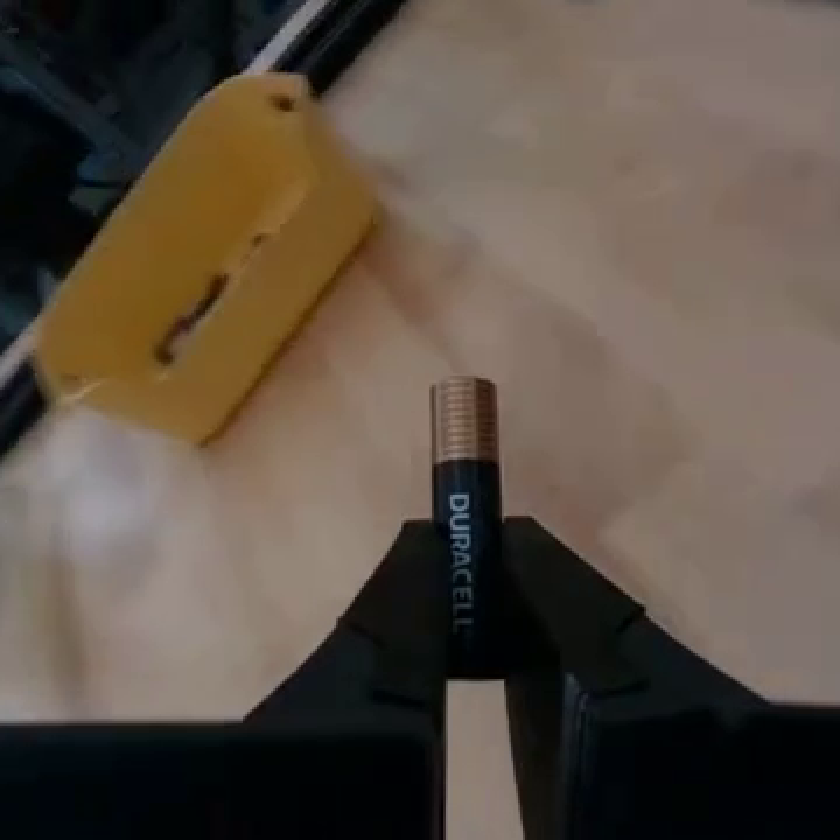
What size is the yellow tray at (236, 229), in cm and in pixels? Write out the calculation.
Actual span ≈ 18.7 cm
Edges: (103, 409), (320, 114)
Span in the image = sqrt((320 - 103)^2 + (409 - 114)^2) = 366 px
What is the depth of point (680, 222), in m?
0.281
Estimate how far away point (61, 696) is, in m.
0.397
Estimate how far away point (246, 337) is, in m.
0.397
